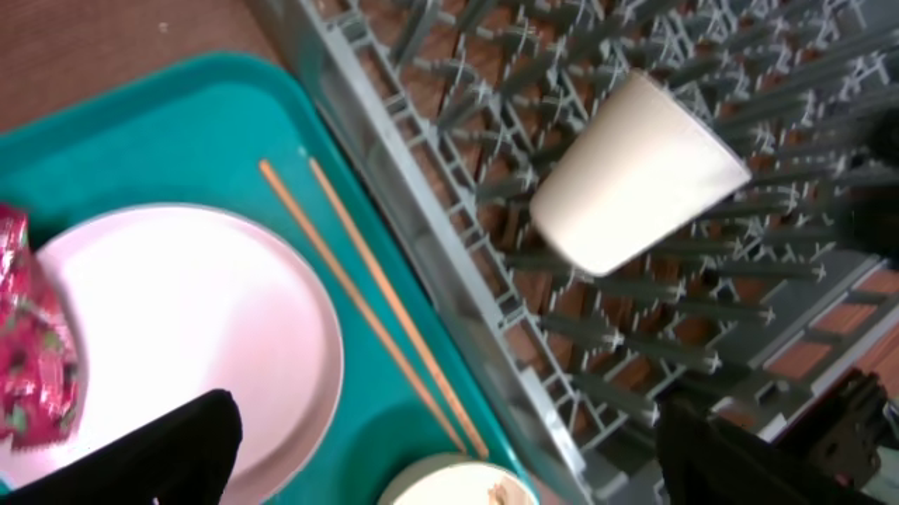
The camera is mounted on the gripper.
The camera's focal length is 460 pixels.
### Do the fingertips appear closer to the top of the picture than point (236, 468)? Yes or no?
Yes.

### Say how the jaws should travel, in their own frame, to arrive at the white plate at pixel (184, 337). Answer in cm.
Move the gripper 15.9 cm left, 9.3 cm down and 15.1 cm forward.

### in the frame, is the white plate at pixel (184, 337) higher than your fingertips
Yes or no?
Yes.

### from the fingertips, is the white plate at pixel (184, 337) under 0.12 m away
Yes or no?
No.

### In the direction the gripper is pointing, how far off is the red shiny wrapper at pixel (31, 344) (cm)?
About 11.1 cm, forward only.

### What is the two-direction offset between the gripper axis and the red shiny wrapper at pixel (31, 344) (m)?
It's 0.208 m left and 0.067 m down.

